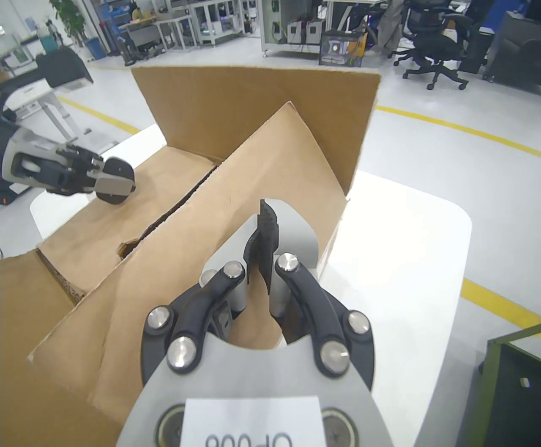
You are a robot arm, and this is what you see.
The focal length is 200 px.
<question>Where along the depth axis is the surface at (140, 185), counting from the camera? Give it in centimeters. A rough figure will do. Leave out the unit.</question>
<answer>29</answer>
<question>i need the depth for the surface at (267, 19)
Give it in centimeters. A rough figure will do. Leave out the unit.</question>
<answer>284</answer>
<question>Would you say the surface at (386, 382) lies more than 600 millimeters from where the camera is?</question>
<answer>No.</answer>
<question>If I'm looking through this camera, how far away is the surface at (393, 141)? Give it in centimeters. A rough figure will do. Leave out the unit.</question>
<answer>156</answer>
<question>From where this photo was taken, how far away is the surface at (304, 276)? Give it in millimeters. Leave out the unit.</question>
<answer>79</answer>
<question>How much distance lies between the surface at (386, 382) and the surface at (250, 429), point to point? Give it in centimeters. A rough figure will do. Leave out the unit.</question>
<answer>31</answer>
